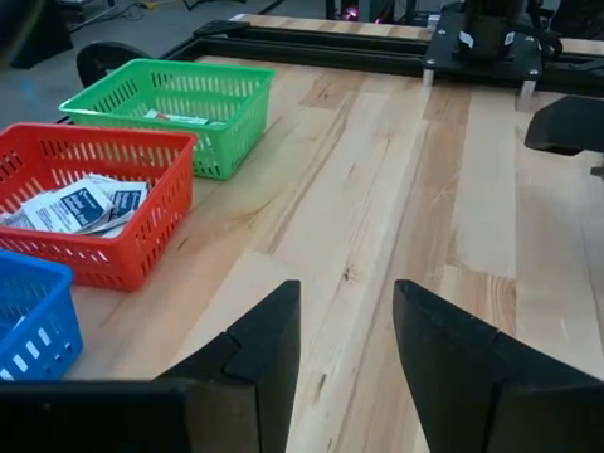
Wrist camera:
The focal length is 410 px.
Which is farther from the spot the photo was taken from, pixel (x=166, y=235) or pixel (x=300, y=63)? pixel (x=300, y=63)
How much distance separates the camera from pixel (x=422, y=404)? 8.5 centimeters
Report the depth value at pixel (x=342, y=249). 28.0 centimeters
